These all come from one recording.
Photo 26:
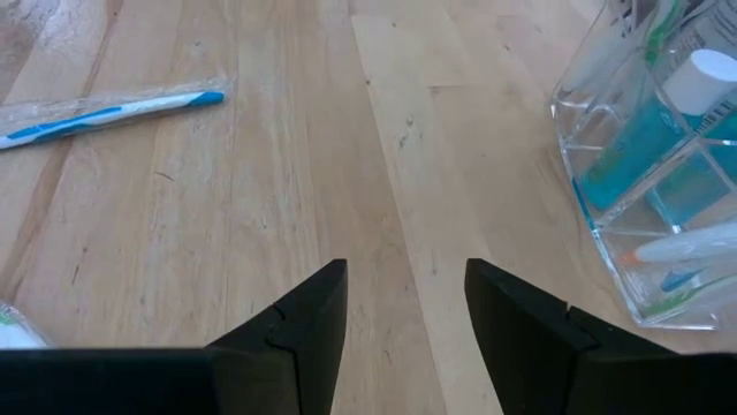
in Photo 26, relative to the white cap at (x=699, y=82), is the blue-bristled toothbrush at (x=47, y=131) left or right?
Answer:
left
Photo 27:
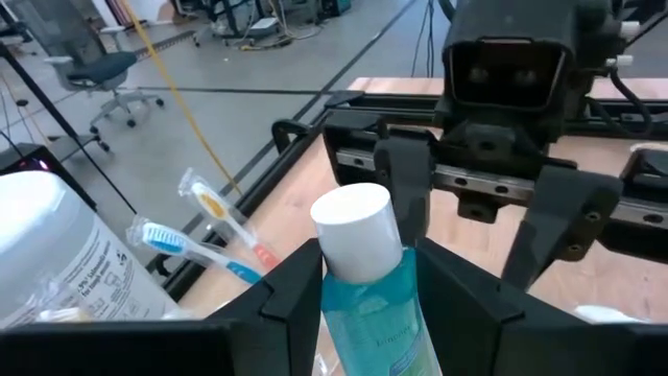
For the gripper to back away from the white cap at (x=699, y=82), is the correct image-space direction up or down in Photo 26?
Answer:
down
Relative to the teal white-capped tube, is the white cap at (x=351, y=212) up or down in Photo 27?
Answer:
up
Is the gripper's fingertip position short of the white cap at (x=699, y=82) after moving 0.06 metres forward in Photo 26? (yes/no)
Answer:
yes
